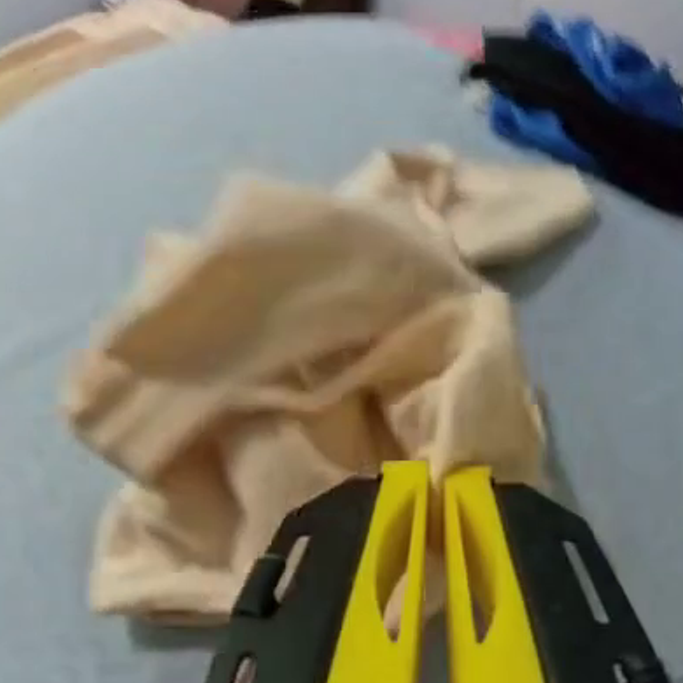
**Question:** Depth of the surface at (270, 58) from the viewer in meters?
**Answer:** 0.903 m

**Question:** Which is closer to where the photo was taken from, the surface at (225, 165) or the surface at (601, 289)?
**Answer:** the surface at (601, 289)

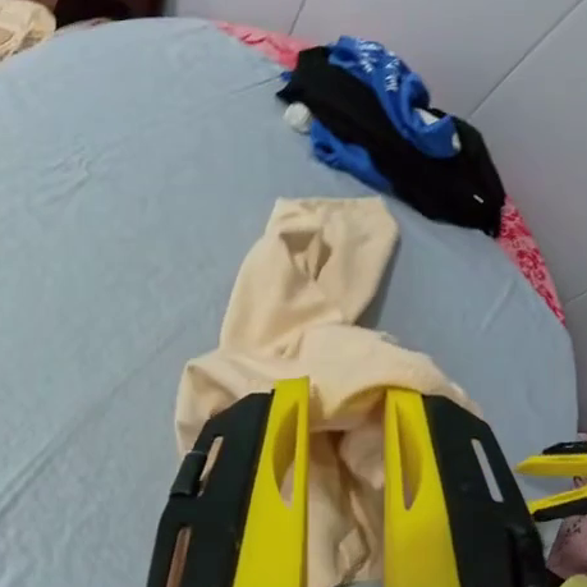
**Question:** Depth of the surface at (406, 262) from the viewer in meters?
**Answer:** 0.627 m

**Question:** Which is closer to where the photo was taken from, the surface at (33, 305) or the surface at (423, 122)?
**Answer:** the surface at (33, 305)

